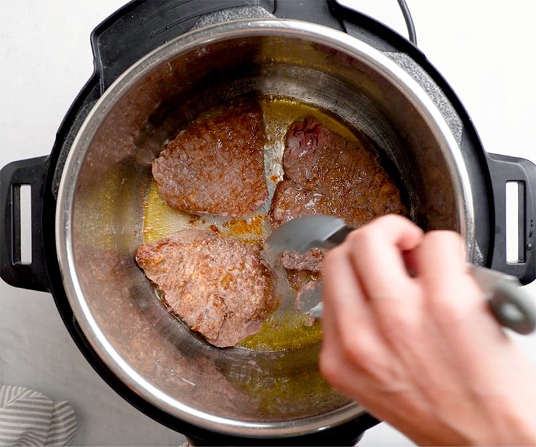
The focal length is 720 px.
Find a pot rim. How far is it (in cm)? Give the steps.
Position in the image: (122, 89)
Endpoints: (115, 374), (350, 35)
Span in pixels = sqrt((350 - 115)^2 + (374 - 35)^2) = 412 px
Real span: about 22.1 cm
Depth = focal length * real span / span in pixels = 720 * 22.1 / 412 = 38.6 cm
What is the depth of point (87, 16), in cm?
51.6
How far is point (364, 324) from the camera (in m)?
0.314
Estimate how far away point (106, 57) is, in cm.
40.4
